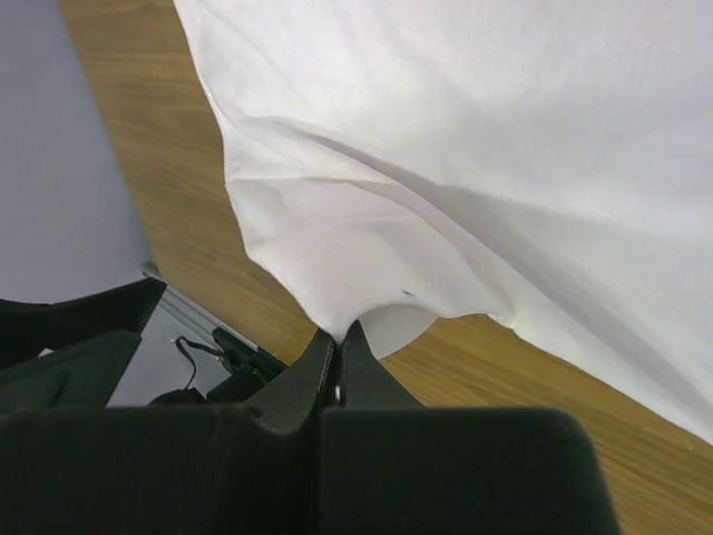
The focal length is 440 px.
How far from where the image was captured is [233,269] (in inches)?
17.36

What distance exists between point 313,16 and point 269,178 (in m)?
0.113

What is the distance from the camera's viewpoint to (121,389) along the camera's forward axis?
0.708m

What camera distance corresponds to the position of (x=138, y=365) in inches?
28.17

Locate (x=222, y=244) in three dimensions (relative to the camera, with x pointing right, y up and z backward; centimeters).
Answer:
(-13.5, 2.5, -43.1)

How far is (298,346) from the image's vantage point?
42.2 cm

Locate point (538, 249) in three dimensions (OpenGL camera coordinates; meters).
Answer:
(0.084, 0.010, -0.204)

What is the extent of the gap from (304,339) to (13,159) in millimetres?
408

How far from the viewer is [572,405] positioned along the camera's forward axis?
233 millimetres

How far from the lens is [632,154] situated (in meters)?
0.160

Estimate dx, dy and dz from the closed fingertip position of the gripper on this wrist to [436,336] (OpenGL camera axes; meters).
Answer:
(0.055, -0.023, -0.132)

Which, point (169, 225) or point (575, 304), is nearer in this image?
point (575, 304)

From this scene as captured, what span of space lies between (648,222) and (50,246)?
2.111 ft

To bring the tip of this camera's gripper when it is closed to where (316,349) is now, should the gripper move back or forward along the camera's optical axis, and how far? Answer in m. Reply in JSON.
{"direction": "back", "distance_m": 0.036}

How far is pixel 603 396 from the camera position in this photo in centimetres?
21.8

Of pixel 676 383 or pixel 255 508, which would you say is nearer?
pixel 255 508

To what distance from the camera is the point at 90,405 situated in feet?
0.716

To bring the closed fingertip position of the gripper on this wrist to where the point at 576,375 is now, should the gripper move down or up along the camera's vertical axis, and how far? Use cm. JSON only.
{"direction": "down", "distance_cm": 3.4}

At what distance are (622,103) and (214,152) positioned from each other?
0.301 m

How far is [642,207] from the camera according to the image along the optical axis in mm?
167

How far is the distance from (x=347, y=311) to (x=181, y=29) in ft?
0.935

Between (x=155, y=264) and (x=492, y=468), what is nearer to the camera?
(x=492, y=468)

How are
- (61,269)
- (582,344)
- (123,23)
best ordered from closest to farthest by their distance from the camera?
(582,344) < (123,23) < (61,269)

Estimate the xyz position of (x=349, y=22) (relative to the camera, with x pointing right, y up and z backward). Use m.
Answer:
(-0.005, 0.123, -0.216)

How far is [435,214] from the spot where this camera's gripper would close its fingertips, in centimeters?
10.4

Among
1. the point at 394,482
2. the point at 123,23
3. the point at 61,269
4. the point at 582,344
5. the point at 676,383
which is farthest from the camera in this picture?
the point at 61,269

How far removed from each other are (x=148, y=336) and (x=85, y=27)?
0.459m
